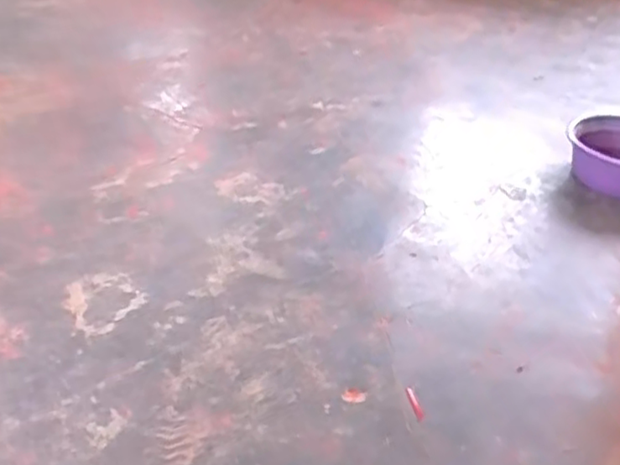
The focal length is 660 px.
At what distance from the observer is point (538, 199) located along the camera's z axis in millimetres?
1511

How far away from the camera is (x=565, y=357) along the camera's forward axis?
1109 mm

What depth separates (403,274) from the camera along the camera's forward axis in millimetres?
1252

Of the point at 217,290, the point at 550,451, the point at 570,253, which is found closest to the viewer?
the point at 550,451

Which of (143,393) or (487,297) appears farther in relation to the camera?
(487,297)

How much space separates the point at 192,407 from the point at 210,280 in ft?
0.94

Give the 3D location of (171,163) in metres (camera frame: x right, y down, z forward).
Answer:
(-0.316, -0.158, 1.510)

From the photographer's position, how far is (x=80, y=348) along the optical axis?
1.11m

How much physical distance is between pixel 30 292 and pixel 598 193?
1237 mm

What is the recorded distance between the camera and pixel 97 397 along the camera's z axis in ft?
3.34

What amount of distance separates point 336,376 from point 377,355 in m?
0.08

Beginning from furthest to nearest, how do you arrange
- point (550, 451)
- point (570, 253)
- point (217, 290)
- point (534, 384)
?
point (570, 253) > point (217, 290) > point (534, 384) > point (550, 451)

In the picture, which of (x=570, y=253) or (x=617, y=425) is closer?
(x=617, y=425)

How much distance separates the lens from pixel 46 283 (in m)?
1.26

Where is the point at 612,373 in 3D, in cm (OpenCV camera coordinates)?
(49.6, 23.0, 108.1)

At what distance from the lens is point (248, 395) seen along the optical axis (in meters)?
1.03

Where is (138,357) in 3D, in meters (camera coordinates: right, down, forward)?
(-0.281, 0.206, 1.087)

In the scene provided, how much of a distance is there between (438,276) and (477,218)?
0.746 ft

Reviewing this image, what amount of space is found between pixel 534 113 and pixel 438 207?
57.8 centimetres

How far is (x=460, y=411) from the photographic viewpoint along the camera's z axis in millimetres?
1001

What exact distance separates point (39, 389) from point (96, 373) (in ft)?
0.31

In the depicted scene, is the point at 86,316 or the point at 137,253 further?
the point at 137,253

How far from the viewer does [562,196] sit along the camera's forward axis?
1521 millimetres
